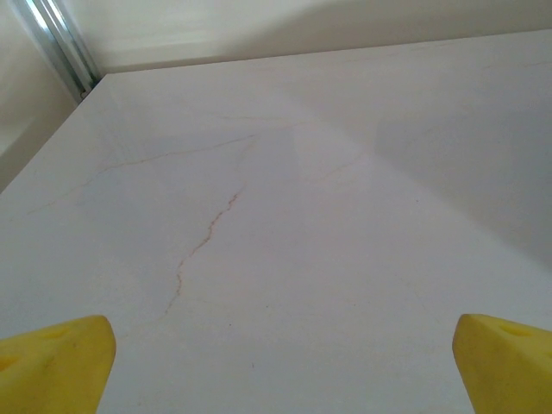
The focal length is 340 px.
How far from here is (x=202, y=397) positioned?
160 mm

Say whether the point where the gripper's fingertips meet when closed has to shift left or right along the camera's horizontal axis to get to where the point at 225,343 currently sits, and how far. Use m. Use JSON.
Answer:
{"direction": "left", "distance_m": 0.028}

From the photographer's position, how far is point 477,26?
15.34 inches

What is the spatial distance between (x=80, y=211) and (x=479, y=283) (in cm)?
27.7

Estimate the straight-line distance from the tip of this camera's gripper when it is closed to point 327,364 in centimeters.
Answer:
8.2

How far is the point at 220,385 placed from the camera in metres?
0.162

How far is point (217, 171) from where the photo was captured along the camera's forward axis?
273 mm

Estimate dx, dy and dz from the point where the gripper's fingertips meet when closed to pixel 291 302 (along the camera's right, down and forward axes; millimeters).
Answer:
(6, 18, 93)

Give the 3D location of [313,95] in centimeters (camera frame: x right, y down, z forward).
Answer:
(3.6, -10.8, 33.0)

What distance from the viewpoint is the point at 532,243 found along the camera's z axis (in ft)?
0.618

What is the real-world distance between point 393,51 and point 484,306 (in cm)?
29.9

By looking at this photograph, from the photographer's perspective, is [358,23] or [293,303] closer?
[293,303]

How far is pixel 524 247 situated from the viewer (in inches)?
7.36

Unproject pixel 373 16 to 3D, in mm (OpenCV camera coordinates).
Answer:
(113, -222, 394)

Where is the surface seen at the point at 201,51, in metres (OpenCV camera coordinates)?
(-0.098, -0.202, 0.440)

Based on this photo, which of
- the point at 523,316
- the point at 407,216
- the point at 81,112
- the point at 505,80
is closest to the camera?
the point at 523,316

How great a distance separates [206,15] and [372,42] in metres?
0.205

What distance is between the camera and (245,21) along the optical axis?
0.409 metres

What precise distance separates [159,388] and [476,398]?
0.463 ft

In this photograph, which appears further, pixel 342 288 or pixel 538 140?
pixel 538 140

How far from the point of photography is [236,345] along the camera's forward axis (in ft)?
0.572

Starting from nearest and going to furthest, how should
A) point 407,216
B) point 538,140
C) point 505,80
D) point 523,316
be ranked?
point 523,316
point 407,216
point 538,140
point 505,80

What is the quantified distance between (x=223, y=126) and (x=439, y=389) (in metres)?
0.259

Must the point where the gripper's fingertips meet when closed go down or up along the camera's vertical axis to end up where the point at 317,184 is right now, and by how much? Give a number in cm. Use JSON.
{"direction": "up", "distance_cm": 5.1}

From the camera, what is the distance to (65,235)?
24.9cm

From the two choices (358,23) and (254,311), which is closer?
(254,311)

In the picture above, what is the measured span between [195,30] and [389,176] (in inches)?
12.81
